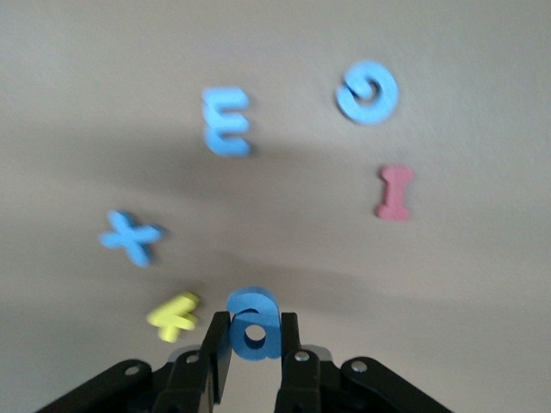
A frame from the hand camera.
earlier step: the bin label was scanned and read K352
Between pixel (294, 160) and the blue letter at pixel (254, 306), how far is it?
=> around 9.2 centimeters
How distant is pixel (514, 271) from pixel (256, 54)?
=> around 20.6 centimeters
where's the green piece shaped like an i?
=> the i-shaped piece is pink, not green
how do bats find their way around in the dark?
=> many bats use echolocation, making sounds and listening for the echoes.
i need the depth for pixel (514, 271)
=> around 20.7 centimeters
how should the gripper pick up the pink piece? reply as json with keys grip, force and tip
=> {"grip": "pinch it across the narrow middle", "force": "gentle", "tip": "close slowly so it doesn't slide away"}
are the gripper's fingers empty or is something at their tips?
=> there's a blue piece at the fingertips.
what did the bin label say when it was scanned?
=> it read K352
